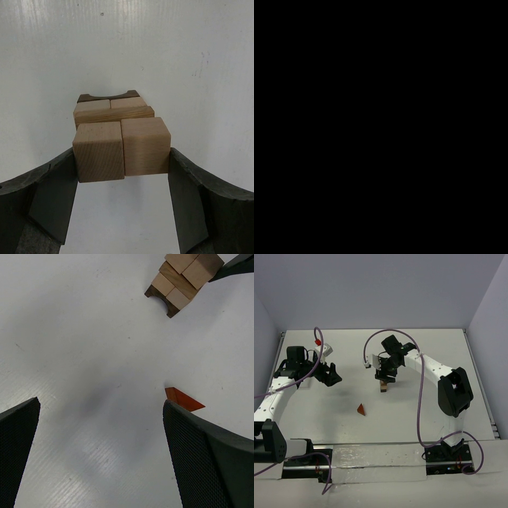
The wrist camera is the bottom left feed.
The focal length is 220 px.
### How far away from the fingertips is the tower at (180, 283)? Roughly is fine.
22 centimeters.

